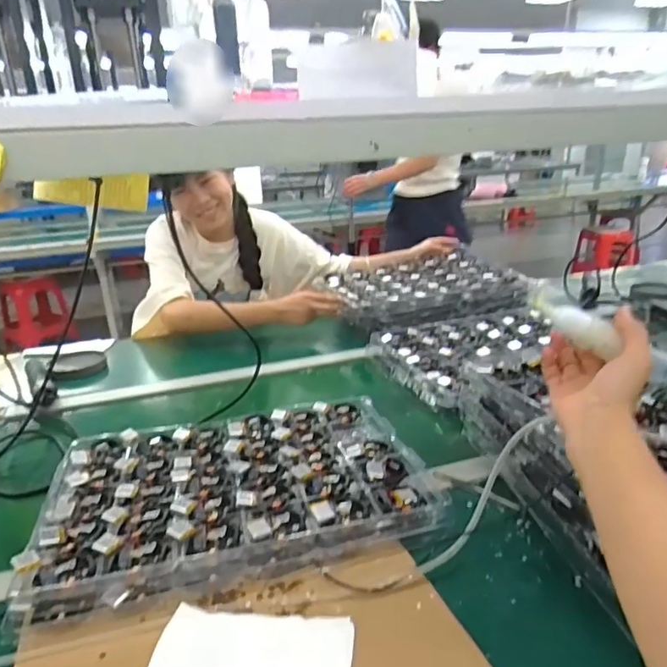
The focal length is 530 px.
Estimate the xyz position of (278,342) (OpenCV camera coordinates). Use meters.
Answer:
(-0.140, 0.022, 1.329)

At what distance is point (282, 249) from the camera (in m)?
1.441

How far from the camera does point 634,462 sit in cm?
35.0

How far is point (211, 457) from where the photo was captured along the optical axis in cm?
71.5

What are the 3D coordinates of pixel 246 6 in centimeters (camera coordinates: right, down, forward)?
(-9.6, -36.2, 58.4)

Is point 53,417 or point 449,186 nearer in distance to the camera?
point 53,417

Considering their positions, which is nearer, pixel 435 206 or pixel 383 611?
pixel 383 611

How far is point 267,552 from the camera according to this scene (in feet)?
1.738

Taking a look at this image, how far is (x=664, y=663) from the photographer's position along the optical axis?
0.850ft

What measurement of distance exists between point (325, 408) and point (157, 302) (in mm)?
604

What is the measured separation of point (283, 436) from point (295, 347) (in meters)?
0.588

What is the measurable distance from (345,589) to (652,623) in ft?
0.988

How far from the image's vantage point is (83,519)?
58.9 cm

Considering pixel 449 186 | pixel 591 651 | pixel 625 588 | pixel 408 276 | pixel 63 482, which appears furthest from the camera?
pixel 449 186

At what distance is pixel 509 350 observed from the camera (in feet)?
3.288

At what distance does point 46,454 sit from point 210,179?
644 millimetres

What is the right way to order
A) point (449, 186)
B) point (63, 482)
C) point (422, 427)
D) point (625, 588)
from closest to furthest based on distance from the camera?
point (625, 588) → point (63, 482) → point (422, 427) → point (449, 186)

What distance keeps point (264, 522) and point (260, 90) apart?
1.566 feet

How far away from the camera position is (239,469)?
0.666 m

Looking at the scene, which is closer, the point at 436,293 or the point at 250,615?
the point at 250,615

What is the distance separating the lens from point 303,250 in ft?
4.787

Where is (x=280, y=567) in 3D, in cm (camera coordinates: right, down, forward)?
(-5.3, 23.6, 53.3)

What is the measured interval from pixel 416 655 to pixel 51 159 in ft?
1.812
